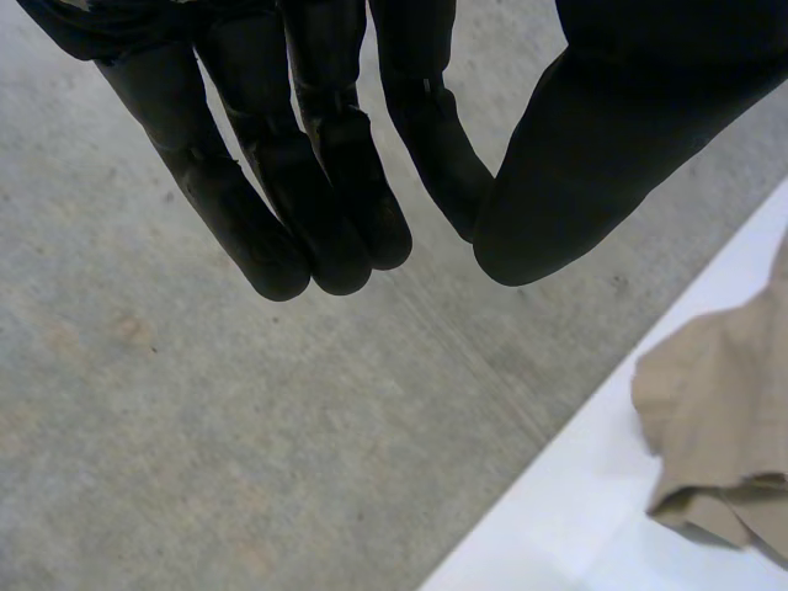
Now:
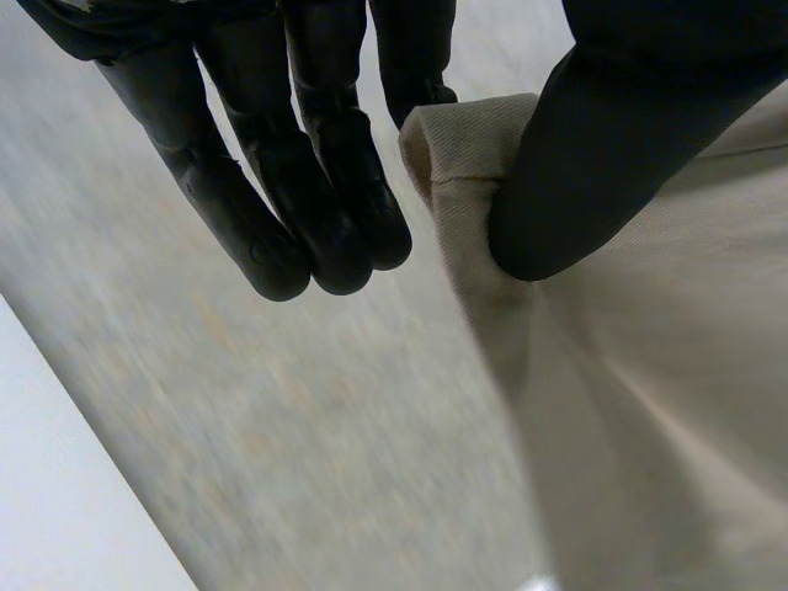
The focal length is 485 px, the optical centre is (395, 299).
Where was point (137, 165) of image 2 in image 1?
out of view
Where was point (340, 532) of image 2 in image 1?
[164, 560]
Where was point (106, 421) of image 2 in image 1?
out of view
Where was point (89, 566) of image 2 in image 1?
out of view
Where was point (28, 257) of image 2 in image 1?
out of view
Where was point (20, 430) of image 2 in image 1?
out of view
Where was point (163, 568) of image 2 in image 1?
out of view
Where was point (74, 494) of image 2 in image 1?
out of view
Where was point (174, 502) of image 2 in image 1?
out of view
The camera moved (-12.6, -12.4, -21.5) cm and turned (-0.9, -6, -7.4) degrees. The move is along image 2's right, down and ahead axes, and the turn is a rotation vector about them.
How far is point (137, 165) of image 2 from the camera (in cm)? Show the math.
Match in image 1: out of view, so can't triangulate
Depth ≈ 69.3 cm
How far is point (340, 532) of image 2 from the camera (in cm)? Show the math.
Match in image 1: (164, 560)
Lens distortion: small
Without the rotation = (164, 560) rotated by (0.9, 6, 7.4) degrees = (196, 512)
Shift in x = 196 - 340 = -144 px
Pixels from centre = 196 - 395 = -199 px
Depth = (focal length × move right - pixels from centre × move ahead) / shift = (485 × (-12.6) - (-199) × (-21.5)) / (-144) = (-6111 - 4278.5) / (-144) = -10389.5 / (-144) = 72.1 cm
